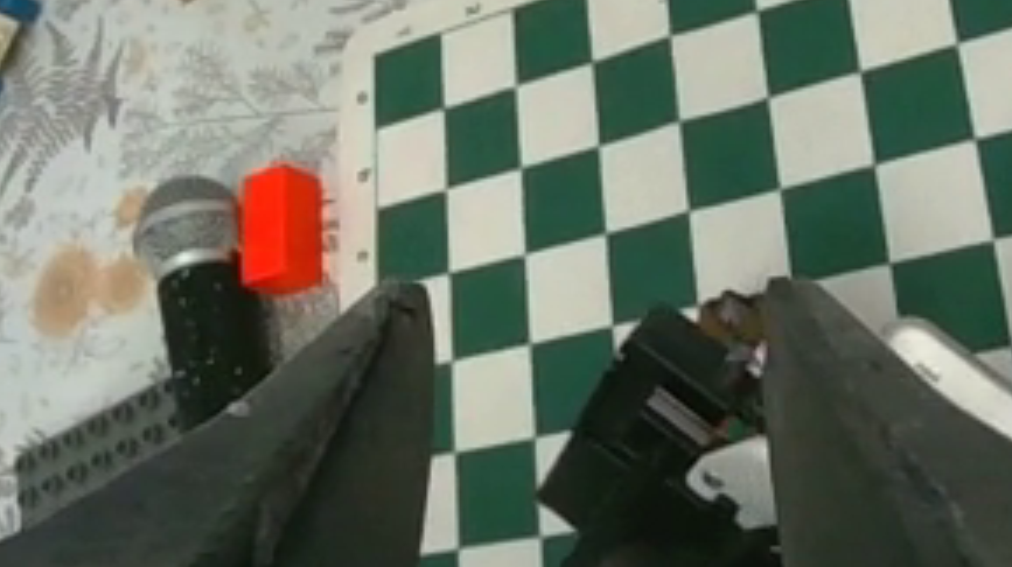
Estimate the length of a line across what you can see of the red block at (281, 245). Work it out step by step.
Real size: about 5.7 cm
Opposite edges: (281, 162), (281, 295)
Size in the image = 295 - 162 = 133 px
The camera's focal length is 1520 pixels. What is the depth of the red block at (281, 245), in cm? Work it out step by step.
Distance = focal length * real size / size in the image = 1520 * 5.7 / 133 = 65.1 cm
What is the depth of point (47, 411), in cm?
72.2
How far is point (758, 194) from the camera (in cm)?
56.4
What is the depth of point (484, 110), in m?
0.642
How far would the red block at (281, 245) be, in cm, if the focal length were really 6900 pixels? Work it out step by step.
Distance = focal length * real size / size in the image = 6900 * 5.7 / 133 = 295.7 cm
